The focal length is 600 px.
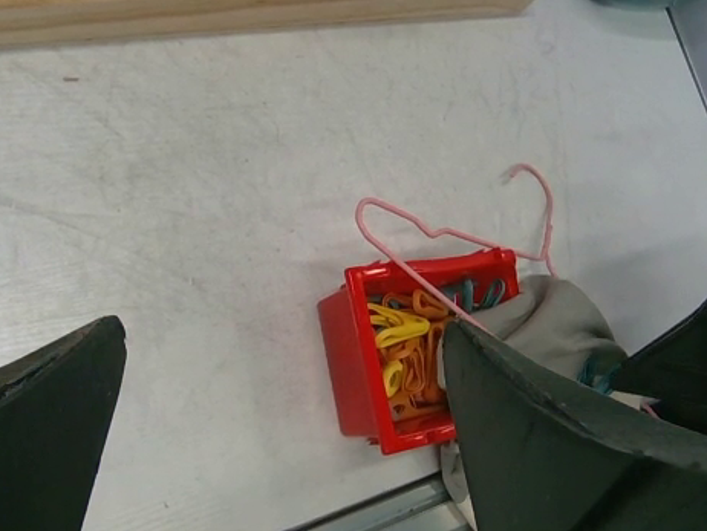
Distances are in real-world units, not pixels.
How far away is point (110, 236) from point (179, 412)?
0.421 feet

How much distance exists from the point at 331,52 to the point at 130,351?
303mm

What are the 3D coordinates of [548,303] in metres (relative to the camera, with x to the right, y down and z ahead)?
(0.149, 0.029, 0.475)

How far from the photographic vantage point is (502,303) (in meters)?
0.474

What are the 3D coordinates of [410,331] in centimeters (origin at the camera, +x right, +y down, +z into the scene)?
(4.1, 4.8, 44.2)

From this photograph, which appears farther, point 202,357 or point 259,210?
point 259,210

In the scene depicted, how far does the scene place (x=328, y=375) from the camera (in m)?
0.448

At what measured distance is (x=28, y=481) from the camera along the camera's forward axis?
0.311 ft

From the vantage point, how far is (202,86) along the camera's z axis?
1.501 feet

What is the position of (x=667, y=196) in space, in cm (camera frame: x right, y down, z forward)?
(33.9, -7.5, 67.4)

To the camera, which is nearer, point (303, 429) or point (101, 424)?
point (101, 424)

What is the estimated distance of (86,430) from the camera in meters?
0.120

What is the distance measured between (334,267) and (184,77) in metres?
0.187

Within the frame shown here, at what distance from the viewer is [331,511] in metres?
0.426

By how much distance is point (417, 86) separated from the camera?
554 millimetres

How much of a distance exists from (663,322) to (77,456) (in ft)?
2.052

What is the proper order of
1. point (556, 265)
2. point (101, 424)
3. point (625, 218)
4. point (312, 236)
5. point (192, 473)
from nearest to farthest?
point (101, 424) < point (192, 473) < point (312, 236) < point (556, 265) < point (625, 218)

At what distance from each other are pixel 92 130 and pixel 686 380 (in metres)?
0.441

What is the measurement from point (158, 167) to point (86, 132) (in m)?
0.055

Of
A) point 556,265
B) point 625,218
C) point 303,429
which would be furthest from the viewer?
point 625,218

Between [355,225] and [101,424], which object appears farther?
[355,225]

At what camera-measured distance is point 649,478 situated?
63mm

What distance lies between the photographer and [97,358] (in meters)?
0.126
